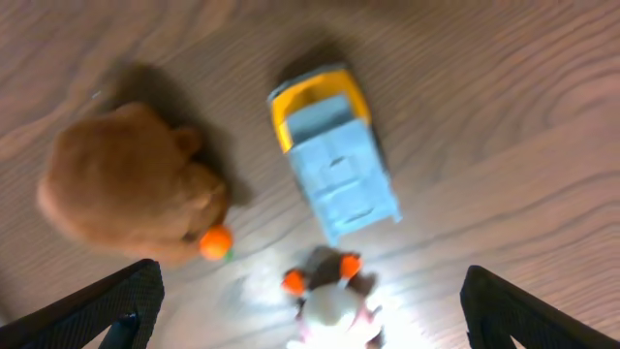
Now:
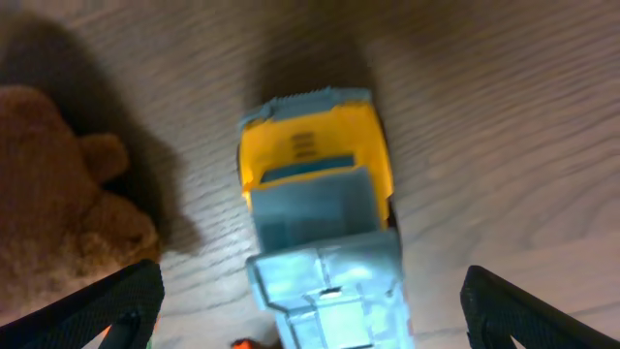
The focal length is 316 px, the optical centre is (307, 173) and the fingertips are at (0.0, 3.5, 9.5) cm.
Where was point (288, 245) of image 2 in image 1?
[309, 137]
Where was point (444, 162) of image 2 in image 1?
[406, 106]
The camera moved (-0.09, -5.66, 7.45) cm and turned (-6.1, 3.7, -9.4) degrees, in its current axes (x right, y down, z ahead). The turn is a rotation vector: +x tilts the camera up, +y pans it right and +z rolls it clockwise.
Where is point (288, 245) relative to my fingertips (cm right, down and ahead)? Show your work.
Match in image 1: (309, 137)
Lens distortion: small
Corrected for the turn = (309, 137) rotated by (6.1, -3.7, 9.4) degrees = (297, 102)
Shift in y = 102 - 245 = -143 px
Pixels from centre = 102 - 173 = -71 px
Depth = (focal length * move down - pixels from centre * move ahead) / shift = (316 * (-5.66) - (-71) * 7.45) / (-143) = (-1788.56 - (-528.95)) / (-143) = -1259.61 / (-143) = 8.8 cm
Right of the camera = (x - centre x) * depth / focal length = (288 - 307) * 8.8 / 316 = -0.5 cm
Down from the camera = (y - centre y) * depth / focal length = (245 - 173) * 8.8 / 316 = 2.0 cm
Offset = (right, down, depth) - fingertips = (-0.5, 2.0, 8.8) - (0.0, 3.5, 9.5) = (-0.5, -1.5, -0.7) cm
If I closed now, would that point be between the fingertips? maybe
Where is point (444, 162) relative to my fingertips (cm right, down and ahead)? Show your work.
Match in image 1: (406, 106)
Lens distortion: small
Corrected for the turn = (406, 106) rotated by (6.1, -3.7, 9.4) degrees = (399, 87)
Shift in y = 87 - 162 = -75 px
Pixels from centre = 87 - 173 = -86 px
Depth = (focal length * move down - pixels from centre * move ahead) / shift = (316 * (-5.66) - (-86) * 7.45) / (-75) = (-1788.56 - (-640.7)) / (-75) = -1147.86 / (-75) = 15.3 cm
Right of the camera = (x - centre x) * depth / focal length = (444 - 307) * 15.3 / 316 = 6.6 cm
Down from the camera = (y - centre y) * depth / focal length = (162 - 173) * 15.3 / 316 = -0.5 cm
Offset = (right, down, depth) - fingertips = (6.6, -0.5, 15.3) - (0.0, 3.5, 9.5) = (6.6, -4.0, 5.8) cm
If I closed now, would that point be between the fingertips? no
